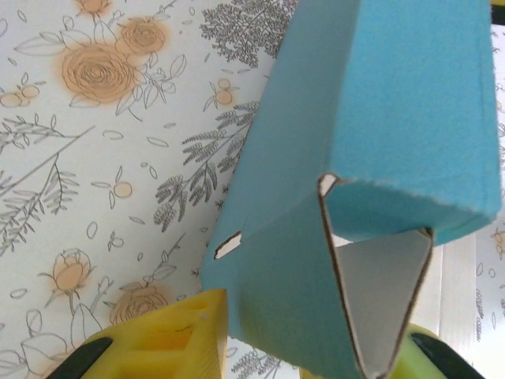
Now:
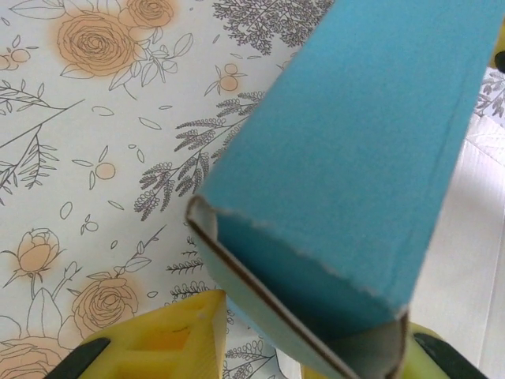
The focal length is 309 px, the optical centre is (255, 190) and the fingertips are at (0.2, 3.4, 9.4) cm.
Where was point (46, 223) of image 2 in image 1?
[75, 244]
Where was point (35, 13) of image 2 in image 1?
[39, 51]
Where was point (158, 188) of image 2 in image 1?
[173, 200]
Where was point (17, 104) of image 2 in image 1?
[34, 137]
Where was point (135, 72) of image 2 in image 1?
[137, 95]
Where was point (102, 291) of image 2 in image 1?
[135, 301]
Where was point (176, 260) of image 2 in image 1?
[199, 264]
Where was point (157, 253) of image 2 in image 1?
[180, 260]
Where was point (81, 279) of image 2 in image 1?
[115, 291]
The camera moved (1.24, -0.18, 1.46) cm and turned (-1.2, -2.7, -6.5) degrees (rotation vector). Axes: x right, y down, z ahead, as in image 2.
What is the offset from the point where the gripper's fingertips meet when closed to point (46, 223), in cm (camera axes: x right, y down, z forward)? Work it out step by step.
Same point in image 1: (75, 244)
Lens distortion: small
With the camera's turn undone = (75, 244) rotated by (1.2, 2.7, 6.5) degrees = (90, 217)
Shift in x = 90 - 46 = 44 px
Pixels from centre = 90 - 255 = -165 px
Depth = (focal length * move right - pixels from centre * move ahead) / shift = (309 * 1.24 - (-165) * 1.46) / 44 = (383.16 - (-240.9)) / 44 = 624.06 / 44 = 14.2 cm
Right of the camera ≈ -9.8 cm
Down from the camera ≈ 1.6 cm
Offset = (right, down, depth) - fingertips = (-9.8, 1.6, 14.2) - (0.2, 3.4, 9.4) = (-10.0, -1.8, 4.8) cm
Is that point where the fingertips would close? no
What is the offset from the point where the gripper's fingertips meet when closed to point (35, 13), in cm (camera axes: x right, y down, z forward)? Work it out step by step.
Same point in image 1: (39, 51)
Lens distortion: small
With the camera's turn undone = (39, 51) rotated by (1.2, 2.7, 6.5) degrees = (75, 25)
Shift in x = 75 - 35 = 40 px
Pixels from centre = 75 - 255 = -180 px
Depth = (focal length * move right - pixels from centre * move ahead) / shift = (309 * 1.24 - (-180) * 1.46) / 40 = (383.16 - (-262.8)) / 40 = 645.96 / 40 = 16.1 cm
Right of the camera ≈ -11.6 cm
Down from the camera ≈ -9.3 cm
Offset = (right, down, depth) - fingertips = (-11.6, -9.3, 16.1) - (0.2, 3.4, 9.4) = (-11.8, -12.7, 6.7) cm
Is that point where the fingertips would close? no
